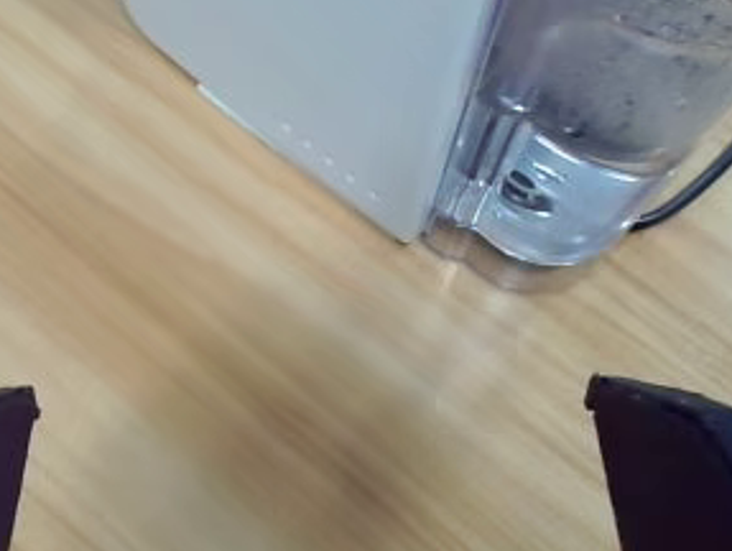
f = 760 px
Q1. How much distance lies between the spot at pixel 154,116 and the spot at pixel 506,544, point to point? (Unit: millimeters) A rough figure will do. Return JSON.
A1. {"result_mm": 242}

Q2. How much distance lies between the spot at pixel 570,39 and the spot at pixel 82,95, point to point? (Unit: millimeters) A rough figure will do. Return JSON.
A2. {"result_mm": 229}

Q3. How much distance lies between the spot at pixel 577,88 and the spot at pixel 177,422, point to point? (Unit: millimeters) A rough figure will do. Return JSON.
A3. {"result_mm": 182}

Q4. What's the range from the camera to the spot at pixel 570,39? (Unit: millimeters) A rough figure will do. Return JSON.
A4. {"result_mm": 222}

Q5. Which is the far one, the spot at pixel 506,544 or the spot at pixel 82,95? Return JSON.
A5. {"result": "spot at pixel 82,95"}

